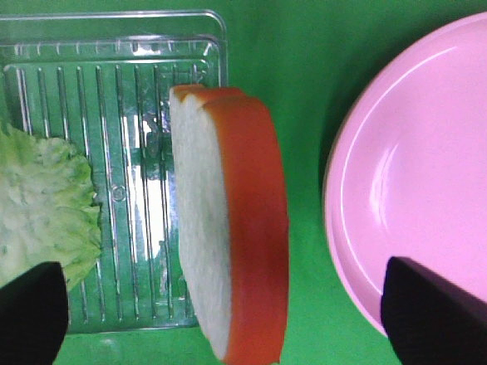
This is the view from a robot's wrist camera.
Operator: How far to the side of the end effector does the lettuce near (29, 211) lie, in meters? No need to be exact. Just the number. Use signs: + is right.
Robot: -0.11
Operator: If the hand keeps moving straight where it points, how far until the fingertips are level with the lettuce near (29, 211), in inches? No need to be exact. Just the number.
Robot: 5
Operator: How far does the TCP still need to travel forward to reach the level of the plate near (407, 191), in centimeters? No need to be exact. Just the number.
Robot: 14
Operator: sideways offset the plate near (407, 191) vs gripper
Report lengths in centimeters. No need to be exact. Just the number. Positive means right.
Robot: +12
